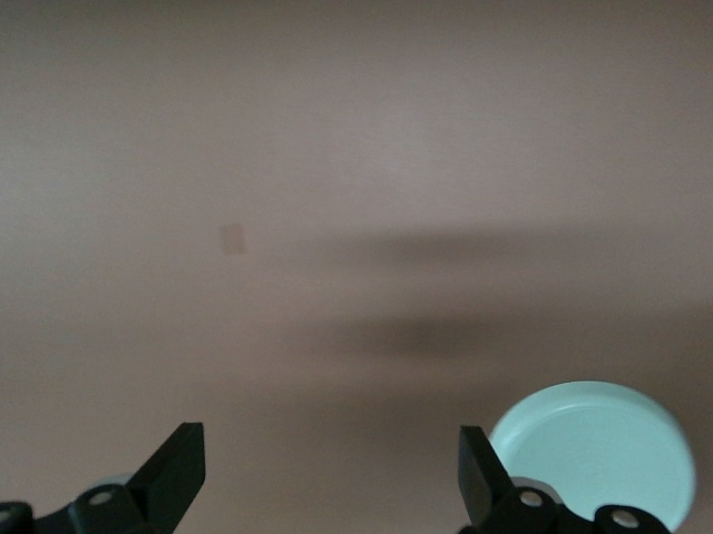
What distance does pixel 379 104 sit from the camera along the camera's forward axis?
1.218 ft

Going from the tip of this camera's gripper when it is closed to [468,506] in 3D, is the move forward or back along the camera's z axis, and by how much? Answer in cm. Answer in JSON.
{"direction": "back", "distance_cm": 2.9}

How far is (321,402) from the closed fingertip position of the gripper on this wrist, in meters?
0.284

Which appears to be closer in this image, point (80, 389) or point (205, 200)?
point (205, 200)

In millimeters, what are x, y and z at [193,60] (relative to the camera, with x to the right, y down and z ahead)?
(-151, -192, 389)

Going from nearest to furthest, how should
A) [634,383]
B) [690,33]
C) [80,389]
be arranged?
1. [690,33]
2. [634,383]
3. [80,389]

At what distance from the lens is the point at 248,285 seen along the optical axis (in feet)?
1.393

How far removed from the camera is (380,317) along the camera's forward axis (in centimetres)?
41.1

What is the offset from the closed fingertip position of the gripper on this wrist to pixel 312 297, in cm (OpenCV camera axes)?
(-3.5, -3.7, 25.2)

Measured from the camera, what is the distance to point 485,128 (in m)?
0.361

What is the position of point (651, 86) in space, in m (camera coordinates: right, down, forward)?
(0.228, -0.145, 0.335)

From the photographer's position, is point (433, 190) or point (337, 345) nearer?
point (433, 190)

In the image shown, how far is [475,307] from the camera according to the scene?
1.296ft

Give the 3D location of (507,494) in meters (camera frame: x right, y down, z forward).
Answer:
(0.038, 0.057, 0.109)

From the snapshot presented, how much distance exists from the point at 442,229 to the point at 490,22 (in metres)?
0.171

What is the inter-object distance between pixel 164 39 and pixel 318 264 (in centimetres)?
24.8

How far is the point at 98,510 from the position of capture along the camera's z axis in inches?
3.91

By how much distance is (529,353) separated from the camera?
39.6 cm

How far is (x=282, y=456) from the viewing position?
1.506 feet

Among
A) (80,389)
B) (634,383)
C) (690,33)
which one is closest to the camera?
(690,33)

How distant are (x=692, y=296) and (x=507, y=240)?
0.160 m

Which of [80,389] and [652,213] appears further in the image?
[80,389]

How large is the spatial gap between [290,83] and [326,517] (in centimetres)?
44.3

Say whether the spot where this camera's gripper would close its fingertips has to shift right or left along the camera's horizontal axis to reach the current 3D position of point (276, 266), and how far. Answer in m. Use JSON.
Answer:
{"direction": "left", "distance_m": 0.070}

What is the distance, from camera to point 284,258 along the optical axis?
41.4cm

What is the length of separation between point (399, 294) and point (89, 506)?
321mm

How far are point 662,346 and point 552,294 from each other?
0.344 ft
